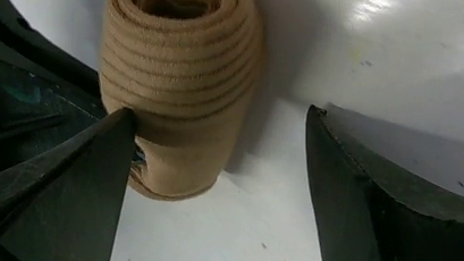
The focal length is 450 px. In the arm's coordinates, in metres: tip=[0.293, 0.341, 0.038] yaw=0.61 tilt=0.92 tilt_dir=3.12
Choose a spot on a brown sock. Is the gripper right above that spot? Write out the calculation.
Brown sock: at (183, 48)
Where the gripper would land: (217, 121)
Gap right in the image ≈ -0.003 m
Gap up in the image ≈ 0.028 m
Image right, in the arm's axes = (cos(yaw), sin(yaw)) = (cos(0.61), sin(0.61)) = (0.820, 0.573)
Image up, in the arm's axes = (-sin(yaw), cos(yaw)) = (-0.573, 0.820)
Move = gap right × image right + gap up × image up = -0.003 × (0.820, 0.573) + 0.028 × (-0.573, 0.820) = (-0.019, 0.021) m
Goal = tip + move = (0.293, 0.341) + (-0.019, 0.021) = (0.274, 0.362) m
Length of the move = √((-0.019)² + 0.021²) = 0.028 m
Lined up (within 0.02 m)? 0.028 ≥ 0.02, so no
